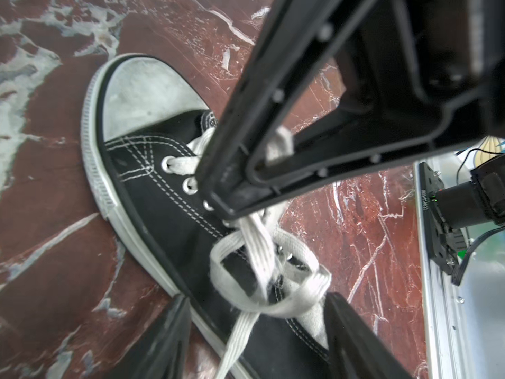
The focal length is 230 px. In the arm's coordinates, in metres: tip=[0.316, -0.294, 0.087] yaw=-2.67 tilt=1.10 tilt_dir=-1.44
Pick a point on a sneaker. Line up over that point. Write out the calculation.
Sneaker: at (145, 200)
Where the gripper would land: (210, 305)
Offset right in the picture ~ -0.045 m
Offset up in the picture ~ 0.048 m
Picture right, in the arm's axes = (cos(yaw), sin(yaw)) = (cos(-2.67), sin(-2.67)) = (-0.891, -0.454)
Picture up, in the arm's axes = (-sin(yaw), cos(yaw)) = (0.454, -0.891)
Move = offset right * picture right + offset up * picture up = -0.045 * (-0.891, -0.454) + 0.048 * (0.454, -0.891) = (0.062, -0.022) m
Goal = tip + move = (0.316, -0.294) + (0.062, -0.022) = (0.378, -0.316) m
Distance to move = sqrt(0.062**2 + (-0.022)**2) = 0.066 m
Lined up to begin with (within 0.02 m)? 0.066 >= 0.02, so no
